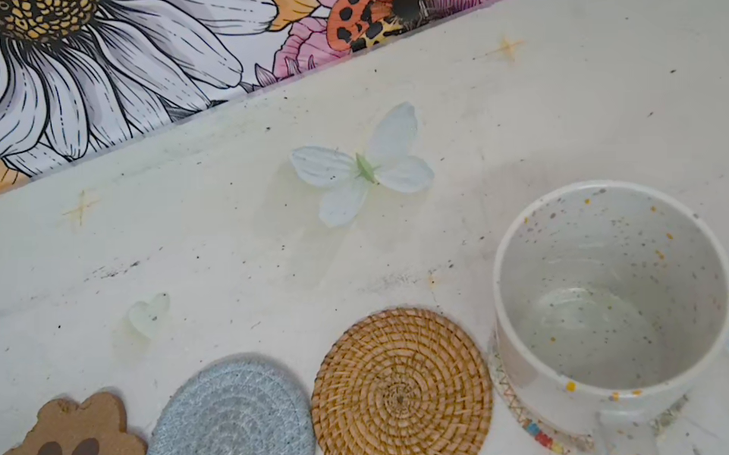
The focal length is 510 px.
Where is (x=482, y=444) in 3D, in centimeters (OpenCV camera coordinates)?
(6.6, 11.3, 27.0)

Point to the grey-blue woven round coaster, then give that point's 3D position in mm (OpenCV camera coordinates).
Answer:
(230, 453), at (-80, 127, 299)

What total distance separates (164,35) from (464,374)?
359 mm

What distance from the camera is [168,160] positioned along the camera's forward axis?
1.475 ft

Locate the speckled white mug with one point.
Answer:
[610,302]

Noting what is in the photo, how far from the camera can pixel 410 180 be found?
14.63 inches

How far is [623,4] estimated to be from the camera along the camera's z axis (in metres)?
0.401

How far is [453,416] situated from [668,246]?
13.8 centimetres

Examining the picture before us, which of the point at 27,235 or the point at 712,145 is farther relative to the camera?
the point at 27,235

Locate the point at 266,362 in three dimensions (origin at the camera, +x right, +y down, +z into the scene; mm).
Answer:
(-62, 83, 325)

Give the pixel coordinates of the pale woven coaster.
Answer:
(528, 420)

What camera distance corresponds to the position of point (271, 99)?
0.454 m

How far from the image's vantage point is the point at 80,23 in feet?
1.397

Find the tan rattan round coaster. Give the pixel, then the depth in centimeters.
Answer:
(400, 406), 28.9 centimeters

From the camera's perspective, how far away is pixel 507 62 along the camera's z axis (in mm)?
403

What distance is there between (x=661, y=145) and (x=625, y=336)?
0.136 metres

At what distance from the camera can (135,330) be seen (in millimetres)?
370

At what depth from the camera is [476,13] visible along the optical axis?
0.442m

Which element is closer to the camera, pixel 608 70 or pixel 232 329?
pixel 232 329

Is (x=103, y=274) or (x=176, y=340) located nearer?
(x=176, y=340)

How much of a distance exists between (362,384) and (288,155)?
191 millimetres
